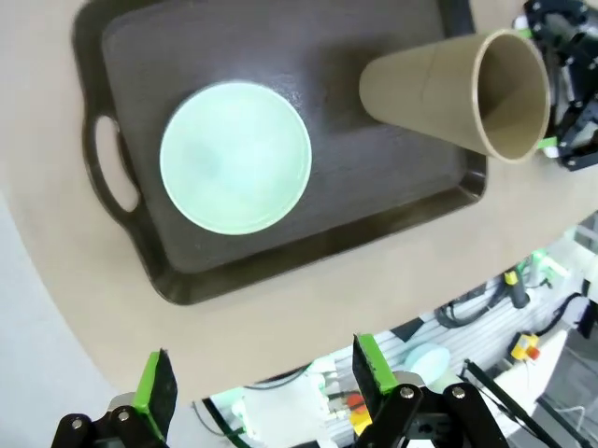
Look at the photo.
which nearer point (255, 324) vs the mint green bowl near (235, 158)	mint green bowl near (235, 158)
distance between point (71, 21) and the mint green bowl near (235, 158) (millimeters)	200
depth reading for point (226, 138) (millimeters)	266
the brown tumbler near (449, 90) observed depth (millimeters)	176
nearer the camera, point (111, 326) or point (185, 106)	point (185, 106)
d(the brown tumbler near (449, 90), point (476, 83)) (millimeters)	21
